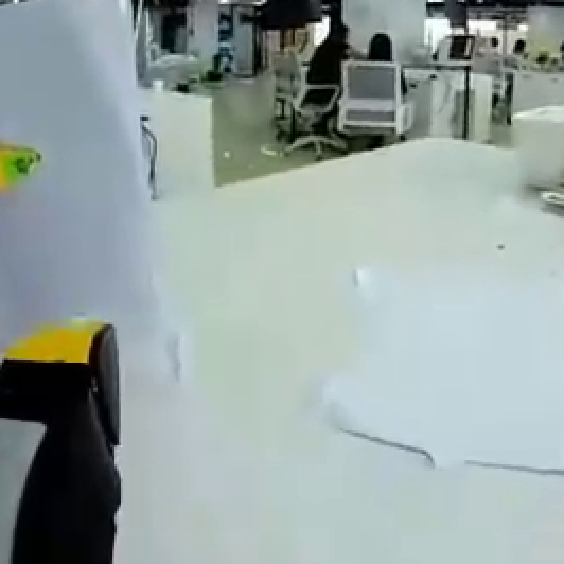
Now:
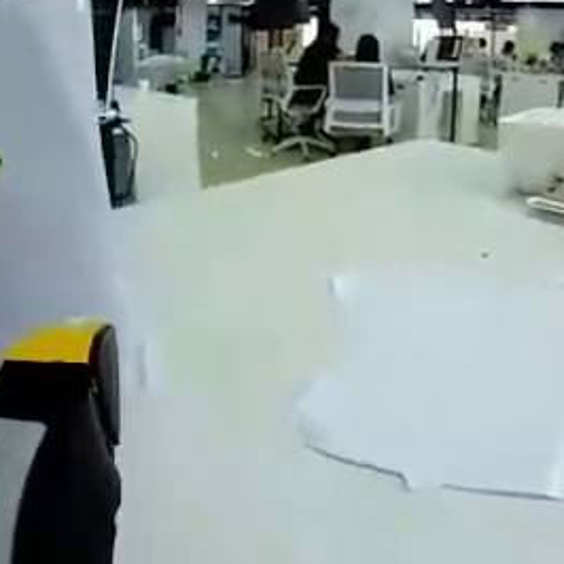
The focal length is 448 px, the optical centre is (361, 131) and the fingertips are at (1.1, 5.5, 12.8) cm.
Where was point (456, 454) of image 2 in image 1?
[478, 435]
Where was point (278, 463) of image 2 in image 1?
[307, 445]
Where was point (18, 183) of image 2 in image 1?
[55, 179]
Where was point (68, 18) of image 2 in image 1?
[111, 19]
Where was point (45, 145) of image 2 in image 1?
[83, 142]
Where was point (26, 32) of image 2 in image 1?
[66, 33]
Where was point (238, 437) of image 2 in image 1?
[268, 422]
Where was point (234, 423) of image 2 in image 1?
[263, 408]
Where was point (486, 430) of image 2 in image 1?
[505, 410]
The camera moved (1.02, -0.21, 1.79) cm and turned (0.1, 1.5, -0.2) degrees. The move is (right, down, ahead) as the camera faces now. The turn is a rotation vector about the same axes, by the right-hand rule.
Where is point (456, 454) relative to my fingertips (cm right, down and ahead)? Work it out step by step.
Same point in image 1: (478, 435)
Lens distortion: too large to triangulate
Depth by eye ≈ 24.2 cm
Right of the camera ≈ 6.5 cm
Down from the camera ≈ 22.1 cm
From the fingertips = (right, down, depth) − fingertips = (6.5, 22.1, 24.2) − (1.1, 5.5, 12.8) = (5.4, 16.6, 11.4) cm
Between the fingers? no
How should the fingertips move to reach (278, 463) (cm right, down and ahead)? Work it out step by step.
Same point in image 1: (307, 445)
Lens distortion: too large to triangulate
Depth by eye ≈ 23.3 cm
Right of the camera ≈ -5.5 cm
Down from the camera ≈ 22.1 cm
From the fingertips = (right, down, depth) − fingertips = (-5.5, 22.1, 23.3) − (1.1, 5.5, 12.8) = (-6.6, 16.6, 10.5) cm
Between the fingers? no
